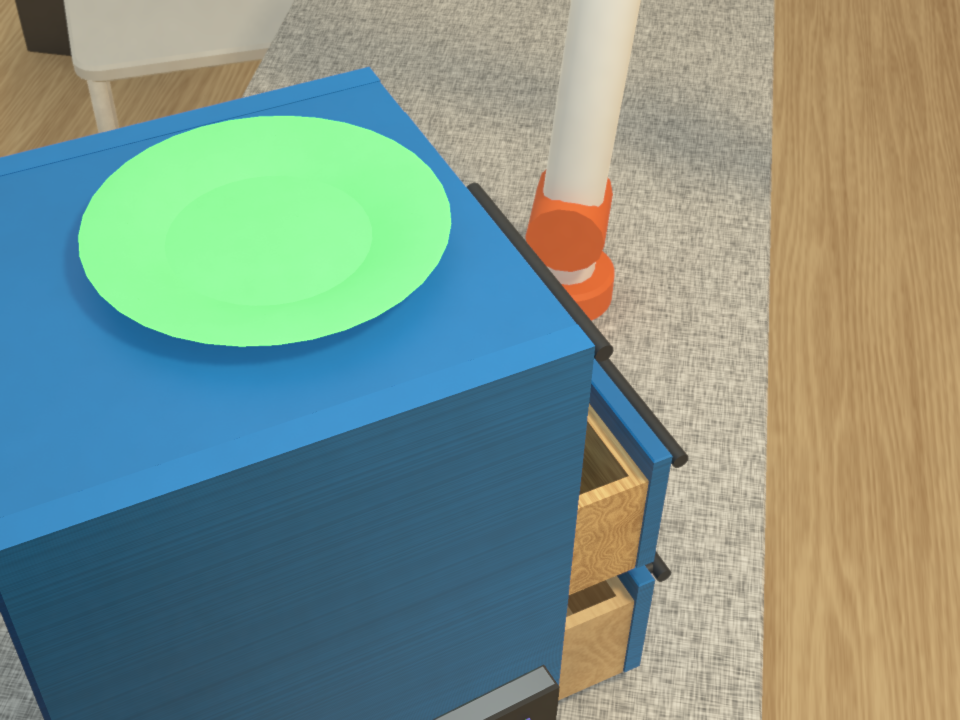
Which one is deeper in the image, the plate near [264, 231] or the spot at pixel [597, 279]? the spot at pixel [597, 279]
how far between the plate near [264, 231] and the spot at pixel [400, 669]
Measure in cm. roughly 24.0 cm
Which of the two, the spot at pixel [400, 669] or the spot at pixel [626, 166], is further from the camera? the spot at pixel [626, 166]
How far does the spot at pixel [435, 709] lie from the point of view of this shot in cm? roughly 73.9 cm
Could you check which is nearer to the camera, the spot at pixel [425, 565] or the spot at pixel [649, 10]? the spot at pixel [425, 565]
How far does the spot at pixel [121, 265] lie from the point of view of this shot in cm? roughly 61.0 cm
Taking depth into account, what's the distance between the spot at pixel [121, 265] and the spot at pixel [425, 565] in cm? roughly 20.3 cm
